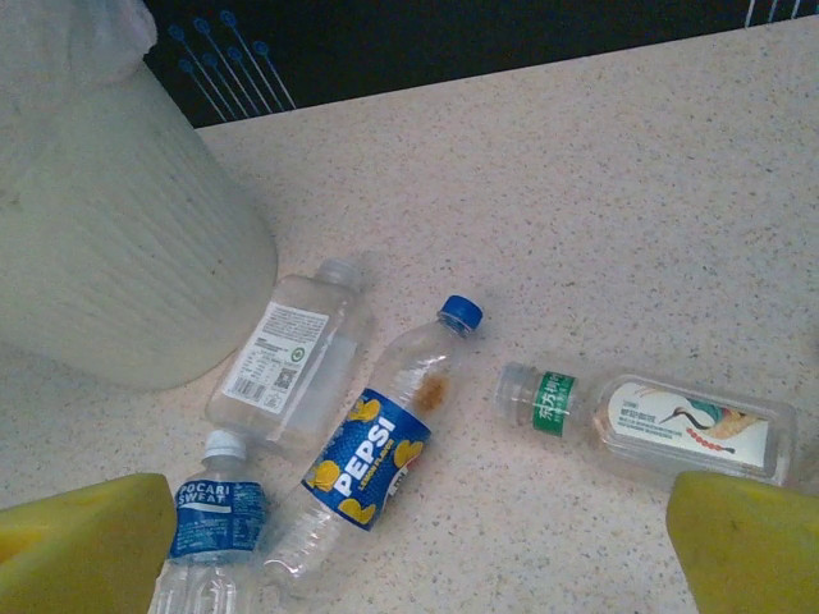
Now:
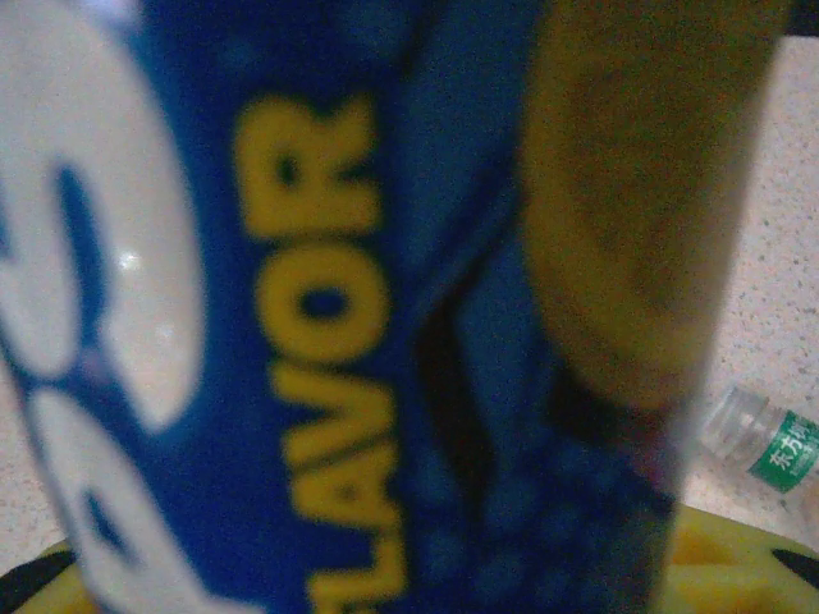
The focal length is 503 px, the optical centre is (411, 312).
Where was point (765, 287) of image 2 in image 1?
[537, 274]
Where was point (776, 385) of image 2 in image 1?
[557, 351]
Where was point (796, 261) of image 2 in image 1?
[554, 247]
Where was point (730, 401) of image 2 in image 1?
[503, 379]
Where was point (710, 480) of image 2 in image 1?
[524, 444]
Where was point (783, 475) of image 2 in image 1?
[552, 423]
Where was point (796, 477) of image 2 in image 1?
[559, 423]
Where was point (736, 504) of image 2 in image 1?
[545, 457]
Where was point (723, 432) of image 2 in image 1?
[505, 405]
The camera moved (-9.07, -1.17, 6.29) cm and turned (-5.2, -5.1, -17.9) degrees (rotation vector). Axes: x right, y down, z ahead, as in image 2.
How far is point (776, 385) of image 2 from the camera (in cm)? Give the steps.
In image 1: (557, 351)
Lens distortion: small
Corrected for the turn = (557, 351) rotated by (5.2, 5.1, 17.9) degrees = (592, 357)
Parallax in x = 592 − 776 = -184 px
Pixels from centre = 592 − 411 = 181 px
Depth = (focal length × move right − pixels from centre × move ahead) / parallax = (503 × (-9.07) − 181 × 6.29) / (-184) = (-4562.21 − 1138.49) / (-184) = -5700.7 / (-184) = 31.0 cm
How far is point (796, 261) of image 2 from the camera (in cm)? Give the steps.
In image 1: (554, 247)
Lens distortion: small
Corrected for the turn = (554, 247) rotated by (5.2, 5.1, 17.9) degrees = (626, 255)
Parallax in x = 626 − 796 = -170 px
Pixels from centre = 626 − 411 = 215 px
Depth = (focal length × move right − pixels from centre × move ahead) / parallax = (503 × (-9.07) − 215 × 6.29) / (-170) = (-4562.21 − 1352.35) / (-170) = -5914.56 / (-170) = 34.8 cm
